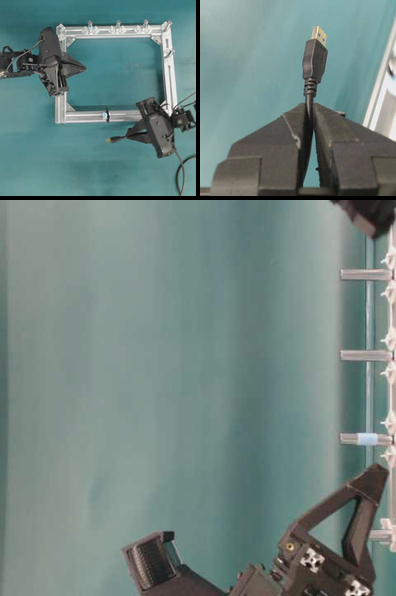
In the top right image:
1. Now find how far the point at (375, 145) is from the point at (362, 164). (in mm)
roughly 10 millimetres
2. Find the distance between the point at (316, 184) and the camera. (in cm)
It's about 19.6 centimetres away.
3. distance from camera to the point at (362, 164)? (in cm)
Looks like 7.0 centimetres.
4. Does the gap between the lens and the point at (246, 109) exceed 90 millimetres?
yes
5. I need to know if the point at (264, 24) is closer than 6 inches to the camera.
no
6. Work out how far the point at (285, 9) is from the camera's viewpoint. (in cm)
Looks like 24.7 centimetres.
